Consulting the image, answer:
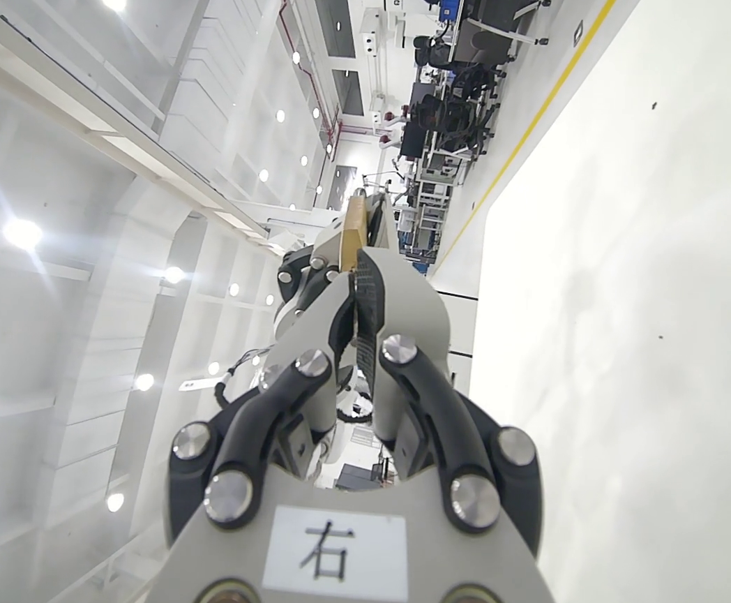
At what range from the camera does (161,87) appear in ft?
10.615

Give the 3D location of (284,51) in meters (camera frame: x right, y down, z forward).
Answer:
(-1.285, -4.084, 4.920)

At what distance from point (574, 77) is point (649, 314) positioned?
2.435m

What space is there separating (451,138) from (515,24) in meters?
1.687

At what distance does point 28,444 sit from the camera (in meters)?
2.688

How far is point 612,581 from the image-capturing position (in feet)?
0.654

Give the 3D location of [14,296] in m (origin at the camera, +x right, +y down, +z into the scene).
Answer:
(-2.873, -0.017, 2.375)

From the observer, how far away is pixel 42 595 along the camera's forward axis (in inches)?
112.70

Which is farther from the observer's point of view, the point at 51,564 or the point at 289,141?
the point at 289,141

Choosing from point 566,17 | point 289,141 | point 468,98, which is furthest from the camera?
point 289,141

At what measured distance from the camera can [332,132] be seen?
6.267m

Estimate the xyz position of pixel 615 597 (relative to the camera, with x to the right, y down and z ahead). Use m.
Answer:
(0.143, 0.169, 0.193)

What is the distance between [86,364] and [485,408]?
3.892m

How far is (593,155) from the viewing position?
10.78 inches

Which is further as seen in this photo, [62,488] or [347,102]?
[347,102]

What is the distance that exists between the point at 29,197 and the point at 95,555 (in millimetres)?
3917

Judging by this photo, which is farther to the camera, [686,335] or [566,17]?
[566,17]

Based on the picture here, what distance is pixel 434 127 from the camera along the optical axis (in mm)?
4375

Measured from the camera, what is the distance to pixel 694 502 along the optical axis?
0.500 feet

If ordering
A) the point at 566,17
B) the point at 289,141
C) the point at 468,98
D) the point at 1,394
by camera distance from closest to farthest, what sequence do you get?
the point at 566,17 → the point at 1,394 → the point at 468,98 → the point at 289,141

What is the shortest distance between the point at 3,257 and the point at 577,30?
14.486ft

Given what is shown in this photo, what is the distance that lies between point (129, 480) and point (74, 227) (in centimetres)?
309.0

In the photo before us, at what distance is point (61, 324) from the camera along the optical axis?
280.2cm
